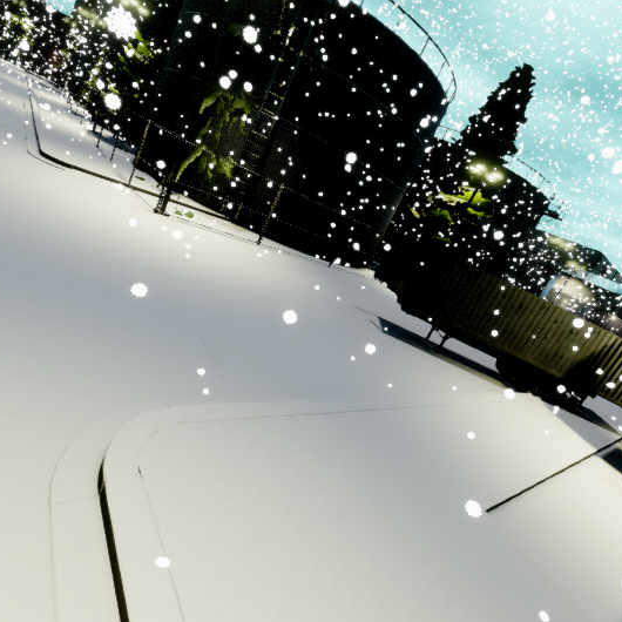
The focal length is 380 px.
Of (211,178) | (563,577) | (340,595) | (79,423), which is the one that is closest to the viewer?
(340,595)

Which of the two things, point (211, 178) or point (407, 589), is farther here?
point (211, 178)

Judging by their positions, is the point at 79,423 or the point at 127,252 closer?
the point at 79,423

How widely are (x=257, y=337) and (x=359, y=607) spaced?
19.9ft

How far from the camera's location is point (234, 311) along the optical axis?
32.6 ft

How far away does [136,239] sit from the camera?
11.7 m

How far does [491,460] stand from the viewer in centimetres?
793

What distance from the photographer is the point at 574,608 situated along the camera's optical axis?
5.02m

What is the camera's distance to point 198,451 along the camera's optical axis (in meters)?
4.72

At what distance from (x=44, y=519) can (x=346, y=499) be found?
3310 millimetres

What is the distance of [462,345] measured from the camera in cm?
1881

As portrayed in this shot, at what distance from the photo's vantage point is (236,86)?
62.9 ft

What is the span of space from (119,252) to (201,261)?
285 centimetres

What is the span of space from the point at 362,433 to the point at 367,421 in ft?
1.63

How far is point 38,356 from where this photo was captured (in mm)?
5455

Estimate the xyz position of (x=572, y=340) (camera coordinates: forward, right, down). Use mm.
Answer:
(13958, 9992, 1133)

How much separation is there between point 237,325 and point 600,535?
8.78 meters

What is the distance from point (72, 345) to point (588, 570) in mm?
9085

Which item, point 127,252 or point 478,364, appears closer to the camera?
point 127,252

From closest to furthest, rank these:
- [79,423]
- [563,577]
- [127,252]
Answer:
1. [79,423]
2. [563,577]
3. [127,252]

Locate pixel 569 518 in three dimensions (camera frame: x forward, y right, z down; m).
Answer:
(7.47, 5.22, 4.16)

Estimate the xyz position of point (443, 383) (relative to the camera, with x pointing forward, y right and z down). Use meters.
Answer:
(12.07, 4.30, 2.33)

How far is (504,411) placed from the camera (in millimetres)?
11287
